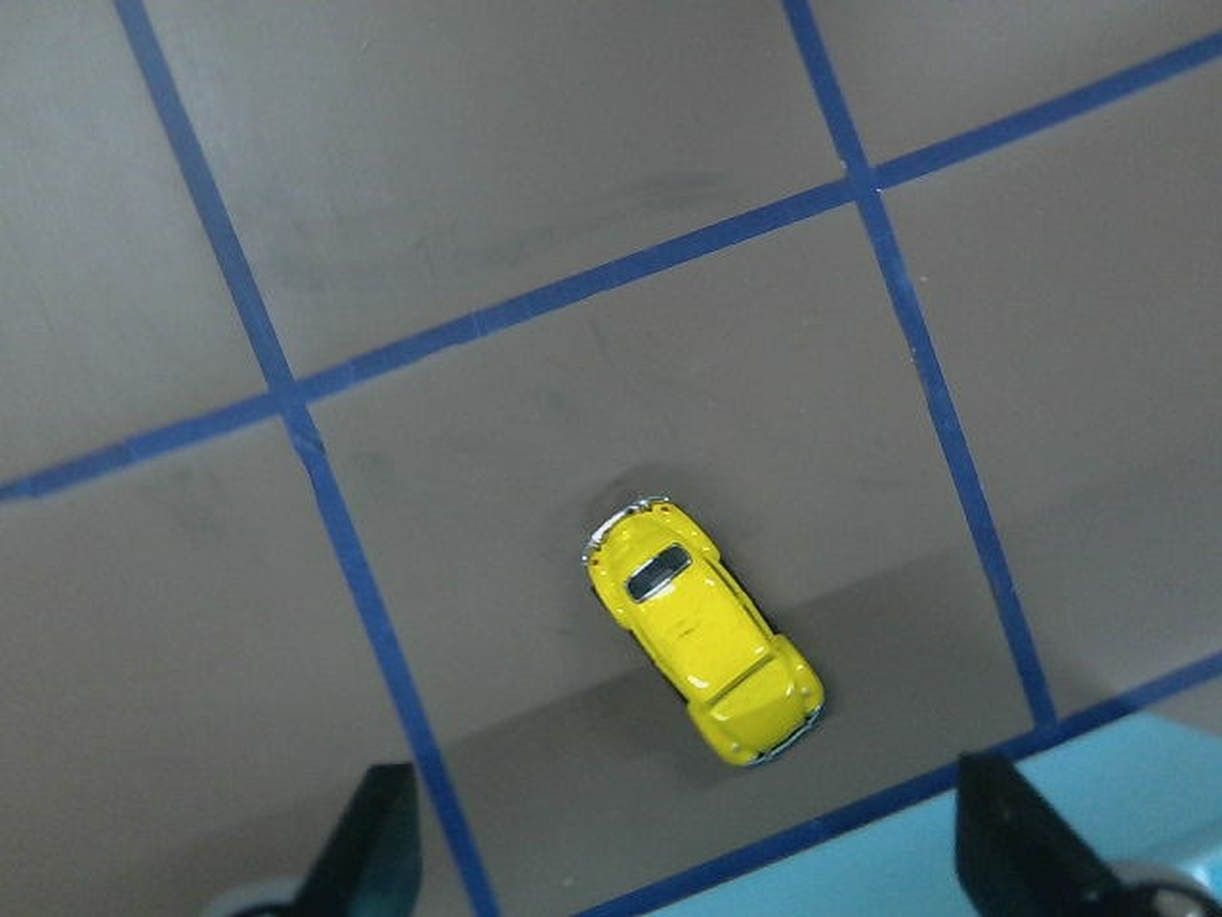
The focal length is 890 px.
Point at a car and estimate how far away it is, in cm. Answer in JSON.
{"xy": [753, 696], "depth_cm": 33.0}
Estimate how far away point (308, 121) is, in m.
0.34
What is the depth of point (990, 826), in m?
0.13
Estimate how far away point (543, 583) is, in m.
0.35
